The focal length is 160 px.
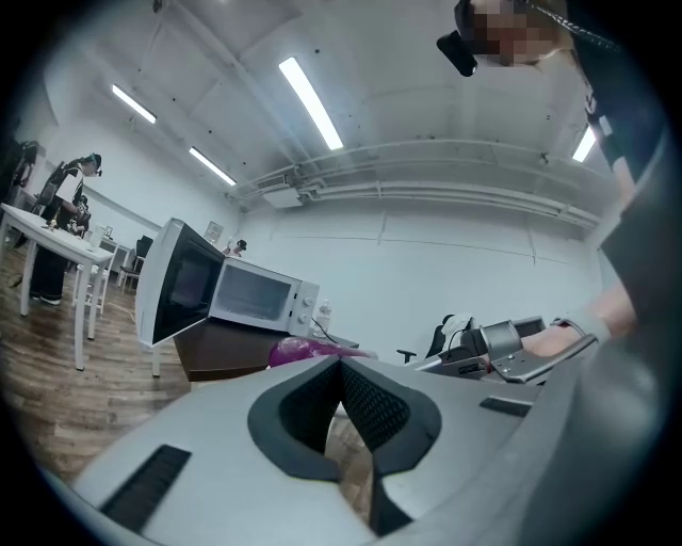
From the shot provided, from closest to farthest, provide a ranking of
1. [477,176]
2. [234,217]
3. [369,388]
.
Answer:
[369,388] → [477,176] → [234,217]

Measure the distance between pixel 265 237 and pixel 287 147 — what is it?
80.51 inches

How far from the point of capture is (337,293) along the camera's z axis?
2.471m

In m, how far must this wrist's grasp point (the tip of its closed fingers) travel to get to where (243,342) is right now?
0.457

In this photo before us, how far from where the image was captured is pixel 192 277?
1.089 ft

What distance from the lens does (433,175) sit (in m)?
2.282

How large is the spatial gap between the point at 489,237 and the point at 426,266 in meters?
1.109

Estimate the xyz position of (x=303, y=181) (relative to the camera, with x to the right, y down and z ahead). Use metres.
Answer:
(-0.757, -1.812, 2.915)

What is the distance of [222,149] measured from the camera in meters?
2.483

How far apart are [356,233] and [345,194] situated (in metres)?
0.678

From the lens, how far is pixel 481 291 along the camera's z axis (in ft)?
5.614

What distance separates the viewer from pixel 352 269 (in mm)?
2514

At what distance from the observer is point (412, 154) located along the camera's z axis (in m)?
2.129

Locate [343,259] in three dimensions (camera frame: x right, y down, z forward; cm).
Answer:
(4.2, -21.1, 262.9)

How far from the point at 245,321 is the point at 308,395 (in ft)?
2.057

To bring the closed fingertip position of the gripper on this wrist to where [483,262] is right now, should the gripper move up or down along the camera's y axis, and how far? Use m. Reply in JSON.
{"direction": "up", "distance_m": 0.186}

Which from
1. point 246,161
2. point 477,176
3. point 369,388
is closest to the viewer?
point 369,388

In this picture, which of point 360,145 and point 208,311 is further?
point 360,145

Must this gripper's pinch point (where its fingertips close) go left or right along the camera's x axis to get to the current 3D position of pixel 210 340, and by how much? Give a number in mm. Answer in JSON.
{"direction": "left", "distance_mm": 352}

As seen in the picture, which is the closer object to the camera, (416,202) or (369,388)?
(369,388)

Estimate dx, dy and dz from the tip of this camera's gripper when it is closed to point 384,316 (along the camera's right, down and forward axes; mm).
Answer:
(578, 544, 1996)

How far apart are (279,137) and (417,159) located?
7.509ft

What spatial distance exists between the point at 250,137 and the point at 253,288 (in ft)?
10.990

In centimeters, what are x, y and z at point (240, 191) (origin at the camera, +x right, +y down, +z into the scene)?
(-265.7, -214.1, 357.0)

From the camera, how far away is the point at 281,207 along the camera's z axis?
351.0cm

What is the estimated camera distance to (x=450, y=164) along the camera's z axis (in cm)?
202.2

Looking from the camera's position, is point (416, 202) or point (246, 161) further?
point (246, 161)
